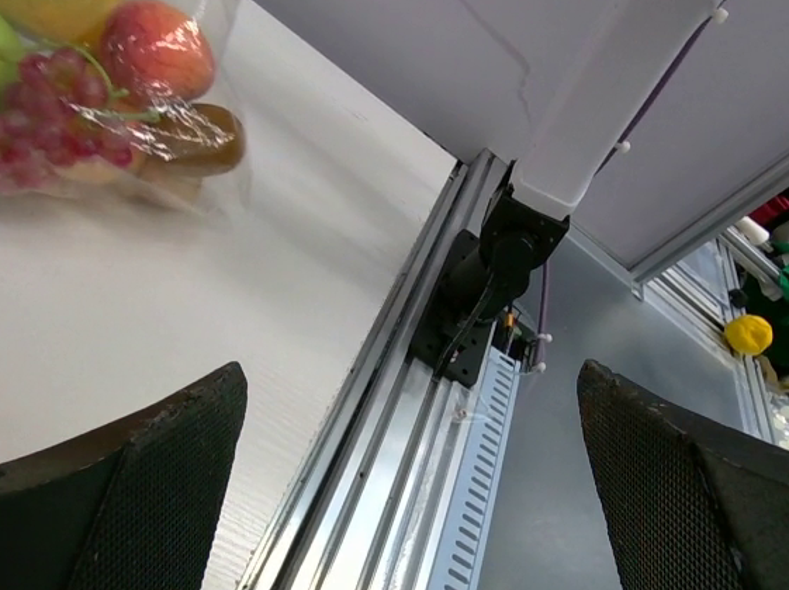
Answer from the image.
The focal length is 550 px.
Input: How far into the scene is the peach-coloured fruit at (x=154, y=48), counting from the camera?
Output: 32.9 centimetres
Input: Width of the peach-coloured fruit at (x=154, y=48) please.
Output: 6.4 centimetres
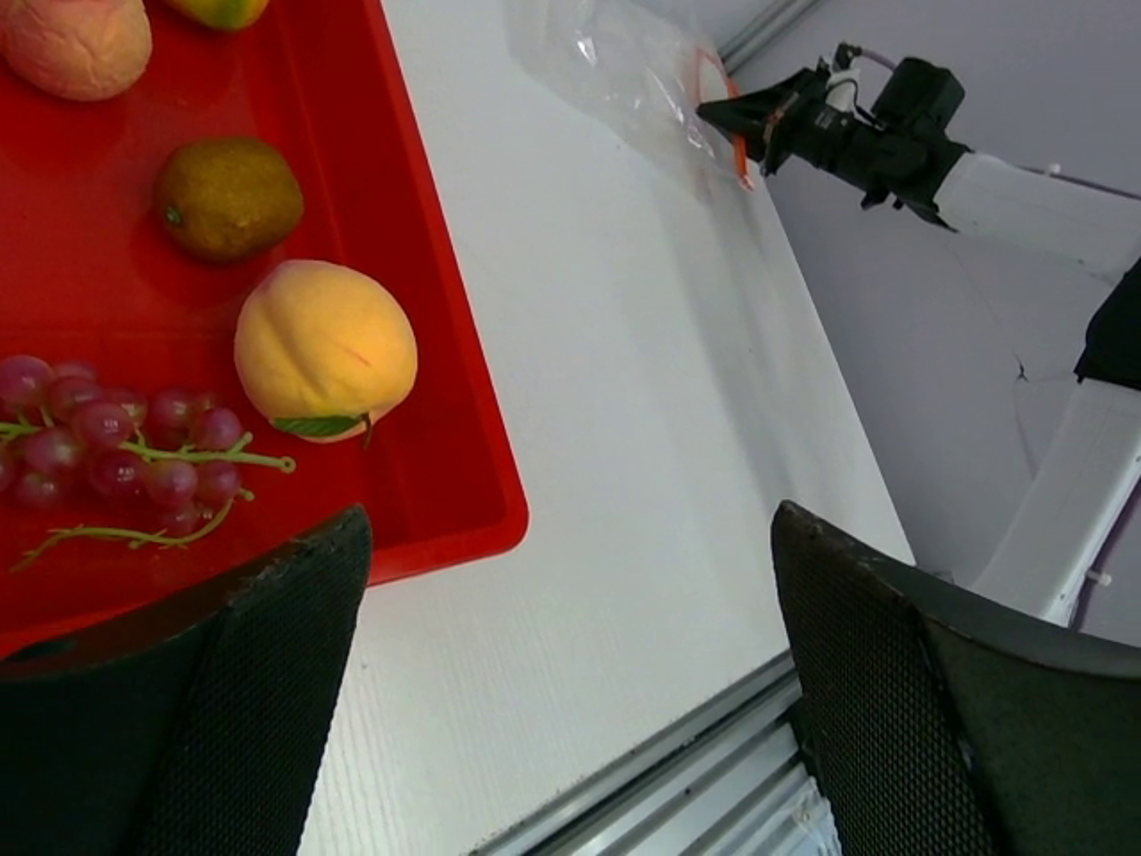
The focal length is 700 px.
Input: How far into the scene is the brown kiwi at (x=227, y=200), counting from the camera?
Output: 31.8 centimetres
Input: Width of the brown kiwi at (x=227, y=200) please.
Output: 6.4 centimetres
